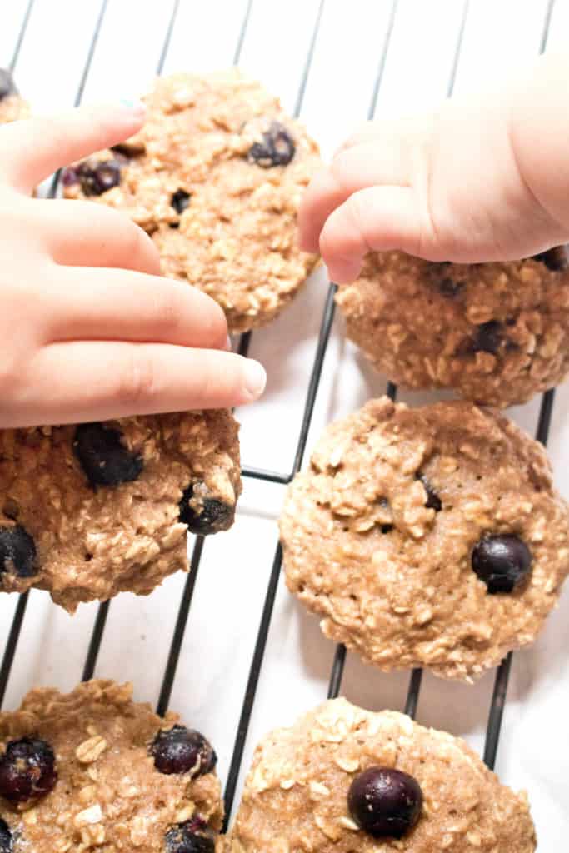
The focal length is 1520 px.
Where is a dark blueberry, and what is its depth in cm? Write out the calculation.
Position in the image: (385, 802)
Edges: (349, 790), (420, 814)
Size in the image = sqrt((420 - 349)^2 + (814 - 790)^2) = 75 px
Real size ≈ 1.3 cm
Depth = focal length * real size / size in the image = 1520 * 1.3 / 75 = 26.3 cm
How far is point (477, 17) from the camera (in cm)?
32.7
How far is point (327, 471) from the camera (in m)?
0.288
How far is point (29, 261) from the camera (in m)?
0.235
